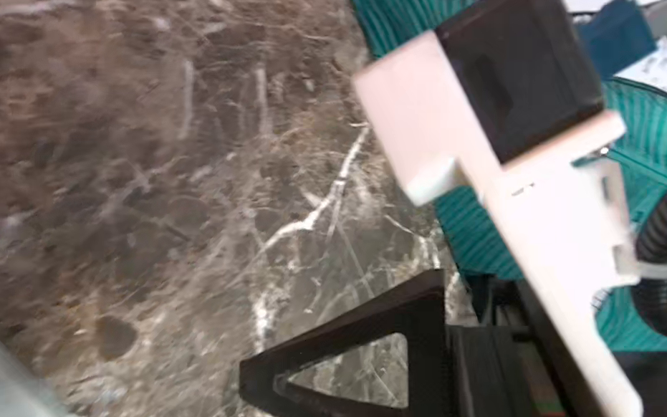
Measure the straight-line distance from the spot at (339, 150) to the spot at (85, 163). I need it in cm. A rough figure will do. The segment joining the spot at (339, 150) and the spot at (85, 163) has a length of 18 centimeters.
What's the spatial distance between the spot at (88, 59) and the spot at (222, 98)? I need it in cm. A rough figure will do. Measured in 3D, the distance from the spot at (88, 59) to the spot at (222, 98) is 7 centimeters.
I want to know how far the spot at (85, 163) is from the camera. I need it in cm. A rough figure will do. The spot at (85, 163) is at a depth of 20 centimeters.
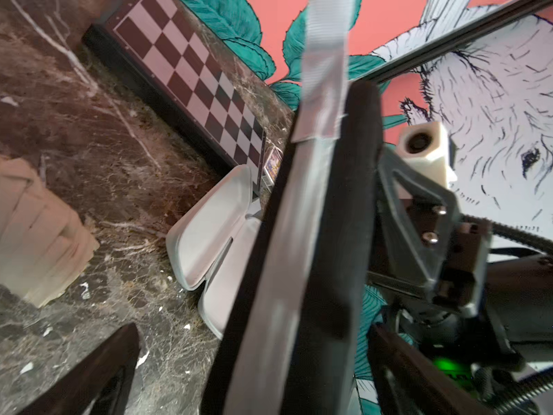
Measure the straight-line distance from the spot at (30, 34) to the spot at (64, 341). I need it in cm. A rough figure will do. The segment joining the spot at (30, 34) and the spot at (64, 341) has a length of 24 centimeters.
What's the spatial distance between the spot at (226, 296) and the spot at (18, 123)? I need it in cm. A rough figure will do. Measured in 3D, the distance from the spot at (226, 296) to the spot at (18, 123) is 26 centimeters.
I want to know how far the spot at (226, 296) is from the camera. I need it in cm. A rough figure will do. The spot at (226, 296) is at a depth of 31 centimeters.
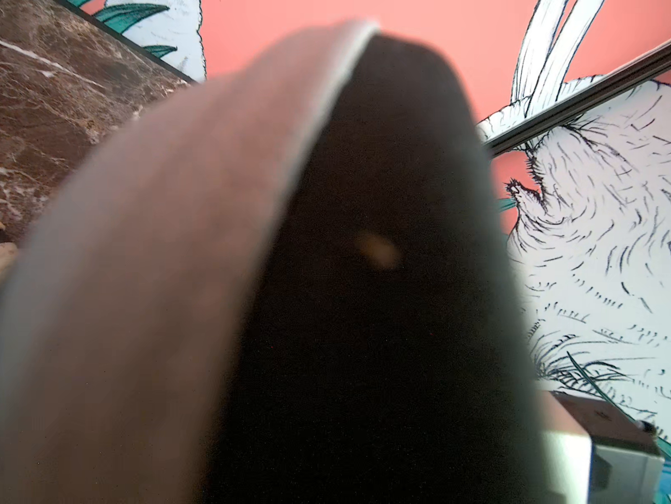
Measure the straight-line distance from the spot at (541, 339) to the spot at (32, 168). I need it in cm. A rough figure will do. The segment joining the spot at (541, 339) and the spot at (32, 168) has a length of 82 centimeters.
What's the spatial distance between the spot at (235, 27) and the spot at (619, 454)? I need it in cm. A rough figure will do. Measured in 3D, the distance from the spot at (235, 27) to the spot at (619, 454) is 52 centimeters.
I want to know how far the spot at (541, 339) is from the camera. I need it in cm. A rough figure will do. The spot at (541, 339) is at a depth of 61 centimeters.
